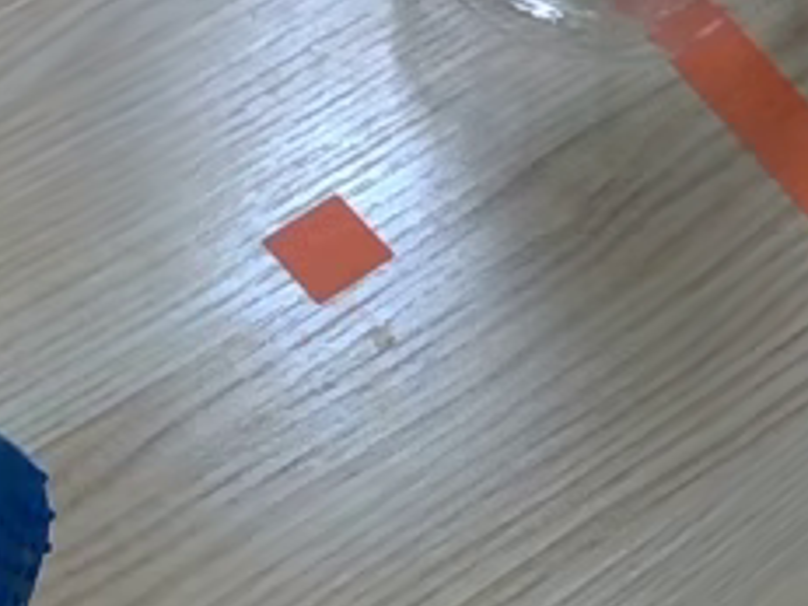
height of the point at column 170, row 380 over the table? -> roughly 0.0 centimeters
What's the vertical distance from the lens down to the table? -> roughly 26.0 centimeters
